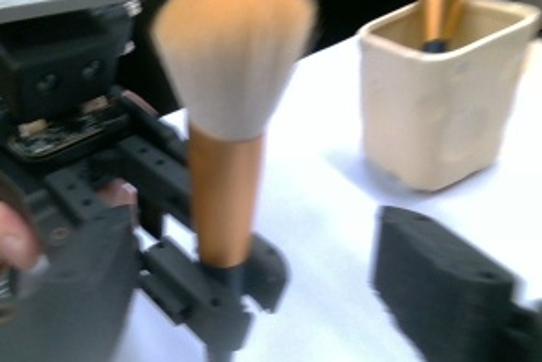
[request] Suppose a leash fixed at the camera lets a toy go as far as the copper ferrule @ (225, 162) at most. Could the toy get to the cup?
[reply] no
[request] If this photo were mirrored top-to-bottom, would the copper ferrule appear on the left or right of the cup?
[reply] left
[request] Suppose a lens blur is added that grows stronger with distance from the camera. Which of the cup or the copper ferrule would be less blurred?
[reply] the copper ferrule
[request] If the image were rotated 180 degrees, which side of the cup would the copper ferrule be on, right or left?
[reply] right
